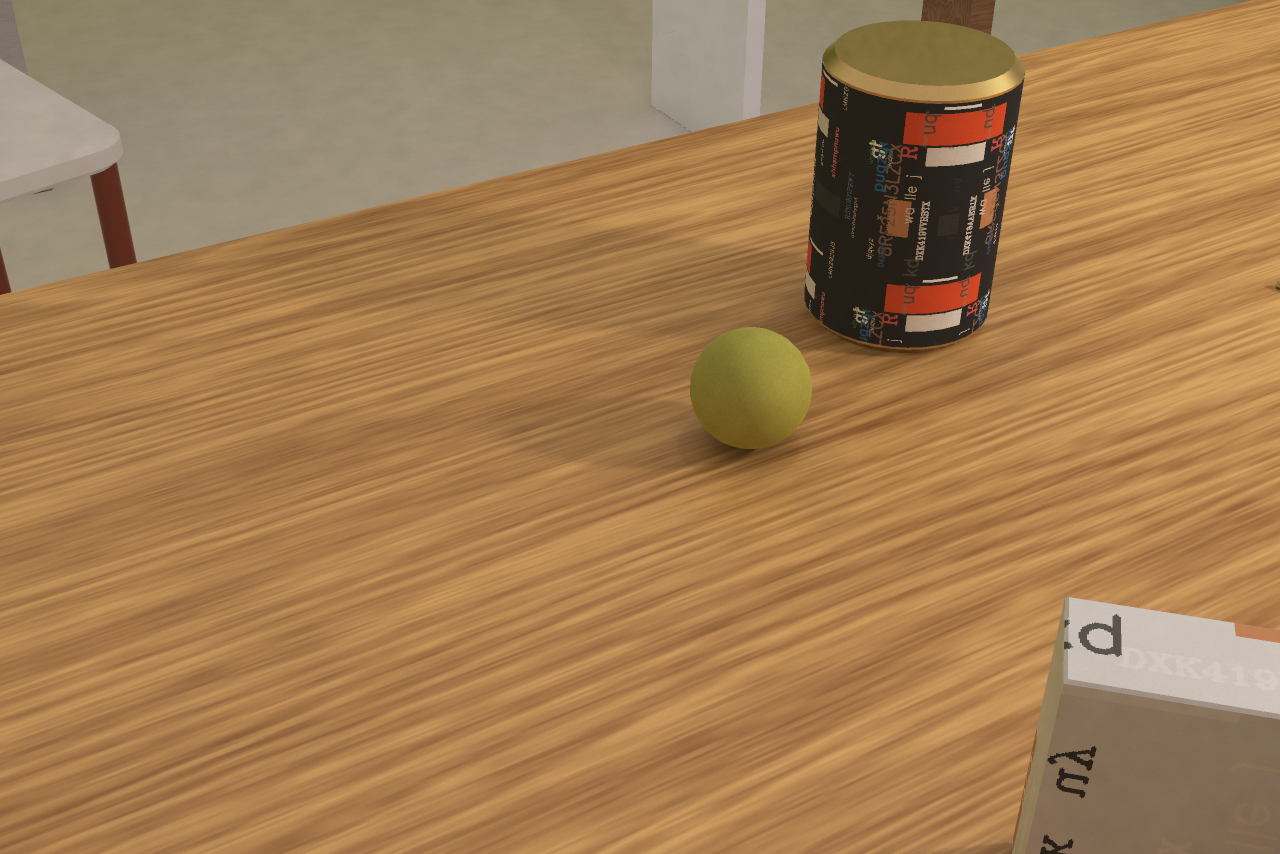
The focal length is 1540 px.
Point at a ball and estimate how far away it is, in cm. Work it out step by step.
Location: (750, 388)
Endpoints: (690, 388), (811, 388)
Apparent size = 811 − 690 = 121 px
Real size ≈ 4.1 cm
Distance = focal length × real size / apparent size = 1540 × 4.1 / 121 = 52.2 cm
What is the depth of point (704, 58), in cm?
254.9
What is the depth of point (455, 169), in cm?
253.1
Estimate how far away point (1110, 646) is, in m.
0.34
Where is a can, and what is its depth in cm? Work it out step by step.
Location: (910, 182)
Endpoints: (900, 352), (927, 21)
Apparent size = √((927 − 900)² + (352 − 21)²) = 332 px
Real size ≈ 12.6 cm
Distance = focal length × real size / apparent size = 1540 × 12.6 / 332 = 58.4 cm
